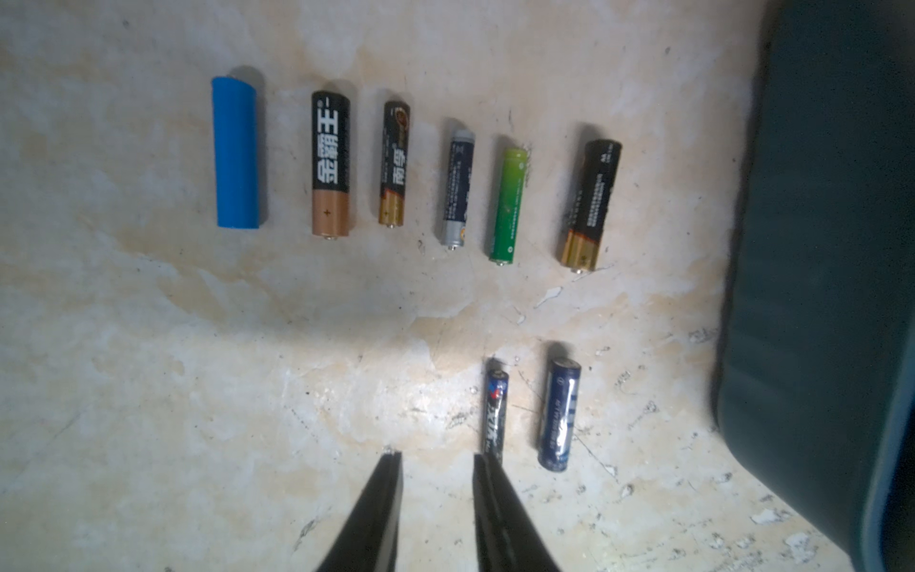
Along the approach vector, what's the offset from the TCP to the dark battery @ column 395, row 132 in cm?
7.0 centimetres

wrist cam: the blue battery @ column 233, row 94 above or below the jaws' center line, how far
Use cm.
Up: 9.4 centimetres

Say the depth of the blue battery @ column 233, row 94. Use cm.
11.2 centimetres

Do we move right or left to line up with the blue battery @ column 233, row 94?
Left

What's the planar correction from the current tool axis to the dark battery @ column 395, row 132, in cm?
Left: 1.9 centimetres / up: 8.2 centimetres

